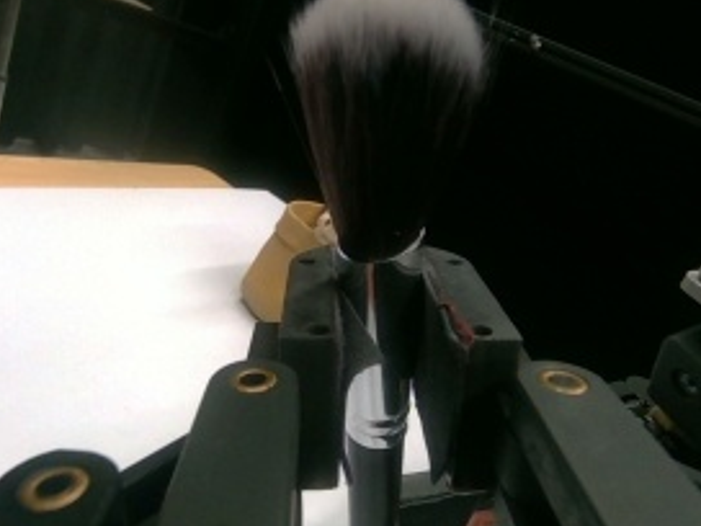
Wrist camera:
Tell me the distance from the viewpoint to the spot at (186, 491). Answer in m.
~0.053 m

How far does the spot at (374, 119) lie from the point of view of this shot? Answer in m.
~0.077 m

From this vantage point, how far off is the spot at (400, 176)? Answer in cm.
~8.2 cm

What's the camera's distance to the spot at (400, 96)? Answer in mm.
~76 mm

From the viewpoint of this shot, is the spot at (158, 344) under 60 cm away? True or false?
true

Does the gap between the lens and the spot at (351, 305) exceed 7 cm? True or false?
true

